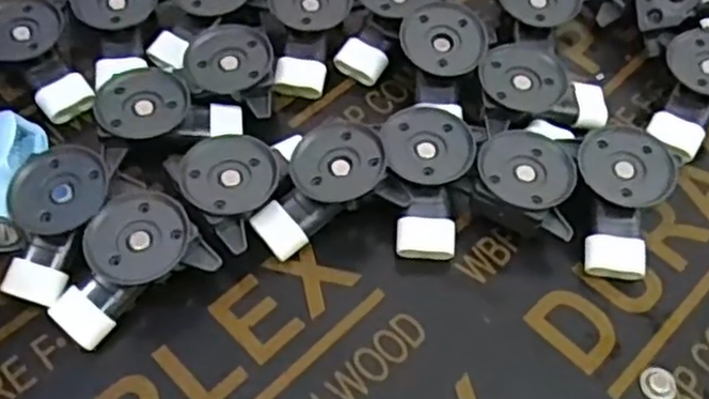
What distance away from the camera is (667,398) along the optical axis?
0.307 m

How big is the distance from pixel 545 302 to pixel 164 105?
0.646 ft

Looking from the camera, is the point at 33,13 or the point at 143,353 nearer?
the point at 143,353

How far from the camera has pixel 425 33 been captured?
37.9 centimetres

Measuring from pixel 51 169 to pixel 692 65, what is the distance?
0.307 meters

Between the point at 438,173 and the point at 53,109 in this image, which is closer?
the point at 438,173

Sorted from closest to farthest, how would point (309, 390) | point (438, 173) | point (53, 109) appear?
point (309, 390) < point (438, 173) < point (53, 109)

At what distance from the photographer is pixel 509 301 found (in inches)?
13.04

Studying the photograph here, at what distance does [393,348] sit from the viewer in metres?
0.317

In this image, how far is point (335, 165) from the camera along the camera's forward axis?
0.337 m

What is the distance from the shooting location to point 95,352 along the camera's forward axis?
1.024 feet

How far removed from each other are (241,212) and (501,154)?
11.9 cm

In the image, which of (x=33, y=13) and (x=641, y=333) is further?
(x=33, y=13)

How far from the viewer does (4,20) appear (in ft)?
1.247

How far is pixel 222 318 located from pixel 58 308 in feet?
0.222

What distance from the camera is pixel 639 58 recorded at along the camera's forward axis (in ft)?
1.348

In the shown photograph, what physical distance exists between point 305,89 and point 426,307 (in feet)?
0.430

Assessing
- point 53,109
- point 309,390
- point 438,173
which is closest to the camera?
point 309,390

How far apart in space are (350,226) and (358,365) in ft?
0.232

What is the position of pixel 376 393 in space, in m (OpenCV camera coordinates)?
(0.009, 0.079, 0.307)

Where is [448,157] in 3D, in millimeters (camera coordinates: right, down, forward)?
(43, -19, 342)

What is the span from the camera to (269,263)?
0.337 metres

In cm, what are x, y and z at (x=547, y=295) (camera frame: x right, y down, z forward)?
(8.6, 4.3, 33.4)
